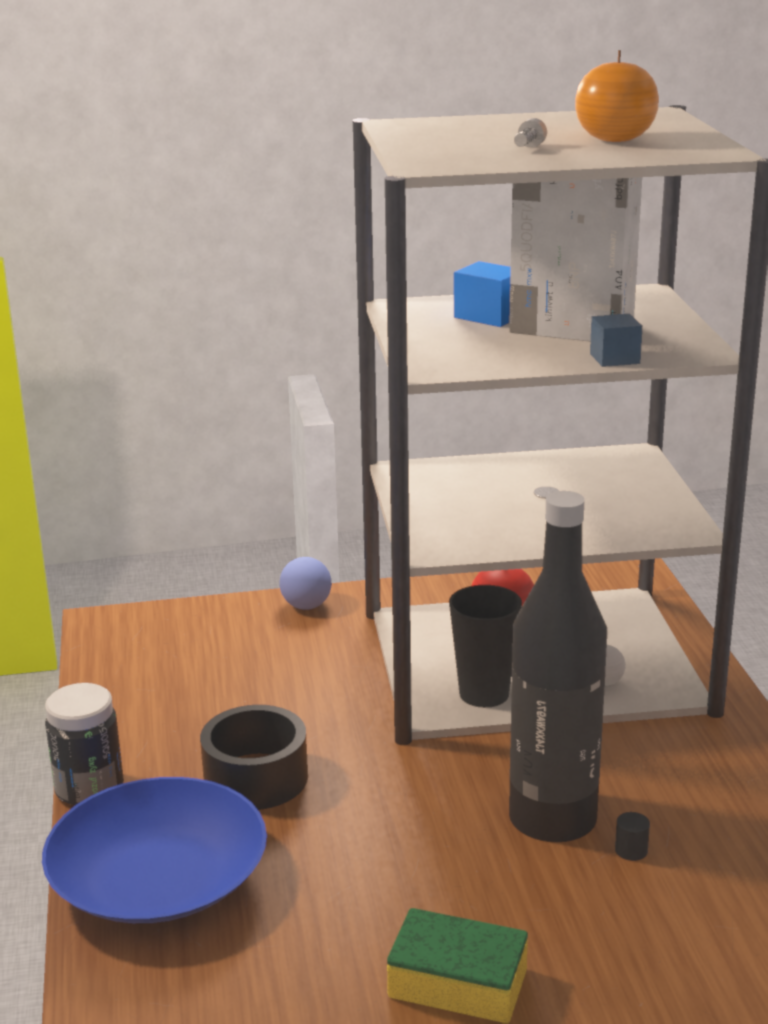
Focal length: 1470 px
distance from camera to point (x=513, y=694)	1.21 metres
camera range to the bowl at (x=154, y=849)	1.23 metres
the sponge at (x=458, y=964) z distance from camera	1.06 metres
the ball at (x=305, y=583) depth value	1.57 metres
